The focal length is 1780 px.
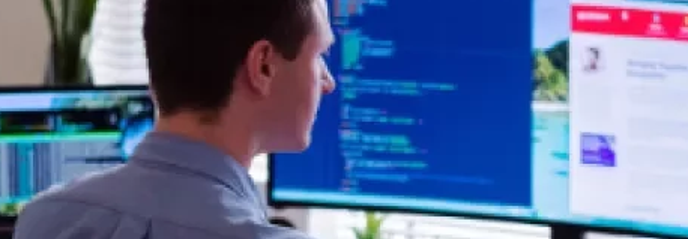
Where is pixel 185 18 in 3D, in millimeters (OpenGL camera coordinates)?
(-152, 97, -1719)

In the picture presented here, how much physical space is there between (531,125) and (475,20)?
0.53 ft

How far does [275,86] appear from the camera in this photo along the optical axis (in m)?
1.78

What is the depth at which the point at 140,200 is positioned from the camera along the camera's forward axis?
1692 mm

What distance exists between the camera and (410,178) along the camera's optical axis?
8.23 ft

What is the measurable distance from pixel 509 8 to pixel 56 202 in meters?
0.84

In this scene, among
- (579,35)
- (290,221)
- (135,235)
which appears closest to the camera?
(135,235)

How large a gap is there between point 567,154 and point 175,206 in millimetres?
848

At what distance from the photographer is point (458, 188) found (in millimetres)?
2478

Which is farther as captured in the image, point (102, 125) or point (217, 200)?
point (102, 125)

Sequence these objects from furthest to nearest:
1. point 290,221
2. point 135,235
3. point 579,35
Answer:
point 290,221 > point 579,35 > point 135,235

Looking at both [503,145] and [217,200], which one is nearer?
[217,200]

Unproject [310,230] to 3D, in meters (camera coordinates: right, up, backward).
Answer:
(-0.06, -0.19, -2.97)

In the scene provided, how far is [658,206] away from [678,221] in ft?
0.11

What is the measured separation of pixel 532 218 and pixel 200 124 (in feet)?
2.64

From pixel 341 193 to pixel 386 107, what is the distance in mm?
163

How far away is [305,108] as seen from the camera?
182 centimetres

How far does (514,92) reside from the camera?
2.40 m

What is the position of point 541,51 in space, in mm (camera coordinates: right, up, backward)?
(264, 90, -2371)

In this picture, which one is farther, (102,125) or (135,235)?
(102,125)

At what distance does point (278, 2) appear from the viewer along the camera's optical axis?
1744mm

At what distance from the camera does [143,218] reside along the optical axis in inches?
65.9

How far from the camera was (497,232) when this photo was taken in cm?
303
